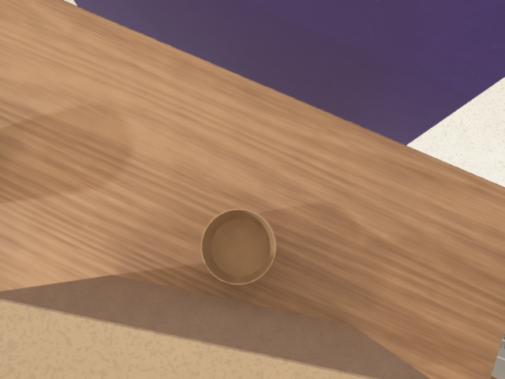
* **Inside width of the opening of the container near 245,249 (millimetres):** 63
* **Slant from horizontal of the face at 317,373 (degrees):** 0
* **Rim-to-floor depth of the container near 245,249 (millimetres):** 50
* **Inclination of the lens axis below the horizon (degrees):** 80
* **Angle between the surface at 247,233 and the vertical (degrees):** 90
